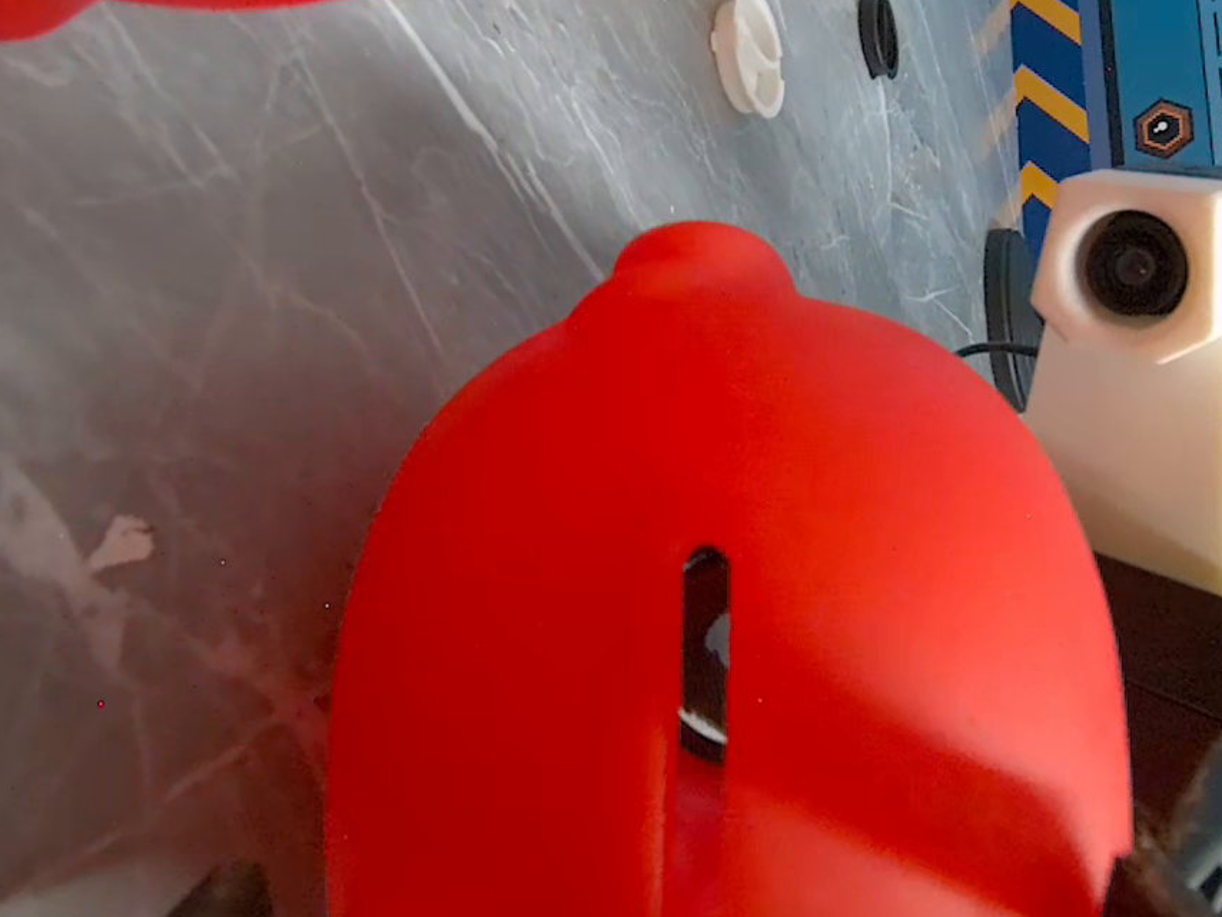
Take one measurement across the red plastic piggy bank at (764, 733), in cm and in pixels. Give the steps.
True size ≈ 7.9 cm
Endpoints: (331, 733), (1122, 733)
Size in the image = 1122 - 331 = 791 px
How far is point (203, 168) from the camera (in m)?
0.129
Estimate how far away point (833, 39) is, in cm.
36.9
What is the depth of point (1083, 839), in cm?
8.9
